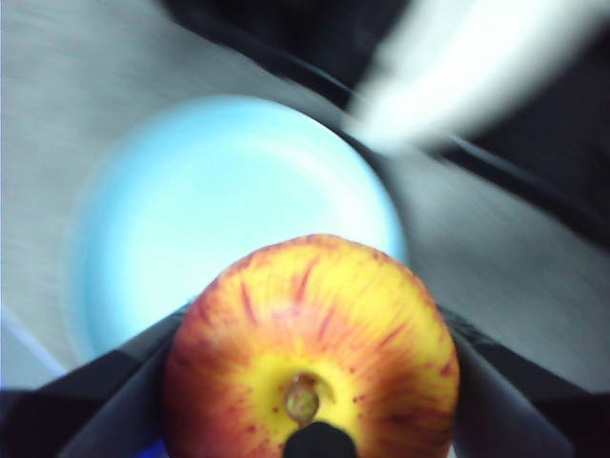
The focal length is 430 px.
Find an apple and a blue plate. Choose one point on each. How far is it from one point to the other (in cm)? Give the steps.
Apple: pixel (316, 329), depth: about 8.6 cm
Blue plate: pixel (225, 176), depth: about 28.3 cm
Gap in the image plane: about 7.9 cm
Depth gap = 28.3 - 8.6 = 19.7 cm
Distance = sqrt(gap in the image plane^2 + depth gap^2) = sqrt(7.9^2 + 19.7^2) = 21.2 cm
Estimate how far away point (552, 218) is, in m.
0.243
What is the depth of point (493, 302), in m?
0.240
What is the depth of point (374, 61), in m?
0.270
